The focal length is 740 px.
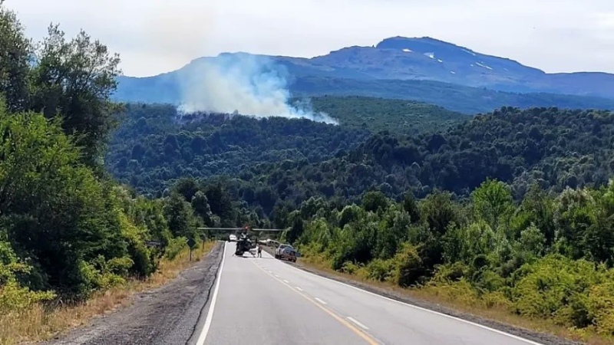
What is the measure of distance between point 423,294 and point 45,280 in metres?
16.3

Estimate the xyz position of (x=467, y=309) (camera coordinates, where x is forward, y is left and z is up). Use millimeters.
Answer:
(25062, -5405, -4628)

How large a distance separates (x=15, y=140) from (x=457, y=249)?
20.4 metres

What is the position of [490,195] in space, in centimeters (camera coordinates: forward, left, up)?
(7806, -1934, -246)

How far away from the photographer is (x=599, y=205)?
28266 millimetres

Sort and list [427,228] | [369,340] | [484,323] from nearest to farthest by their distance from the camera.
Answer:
1. [369,340]
2. [484,323]
3. [427,228]

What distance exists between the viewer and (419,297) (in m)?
29.9

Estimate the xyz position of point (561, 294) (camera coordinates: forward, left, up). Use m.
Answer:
(22.00, -7.54, -3.63)

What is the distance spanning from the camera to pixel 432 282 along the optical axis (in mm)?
33844

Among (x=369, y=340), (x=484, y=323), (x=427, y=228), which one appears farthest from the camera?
(x=427, y=228)

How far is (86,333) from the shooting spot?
15227mm

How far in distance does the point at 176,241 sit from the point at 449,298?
42.8m

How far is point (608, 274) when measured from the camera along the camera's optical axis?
72.1 feet

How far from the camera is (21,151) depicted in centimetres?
2278

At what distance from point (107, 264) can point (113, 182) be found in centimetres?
935

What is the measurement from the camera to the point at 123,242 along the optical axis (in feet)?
106

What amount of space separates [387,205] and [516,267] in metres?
41.4

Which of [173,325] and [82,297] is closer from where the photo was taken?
[173,325]

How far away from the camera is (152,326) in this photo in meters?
16.4

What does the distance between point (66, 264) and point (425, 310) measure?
11605 millimetres

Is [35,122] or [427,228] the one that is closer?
[35,122]

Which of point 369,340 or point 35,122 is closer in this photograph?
point 369,340

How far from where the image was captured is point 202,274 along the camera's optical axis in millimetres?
41438
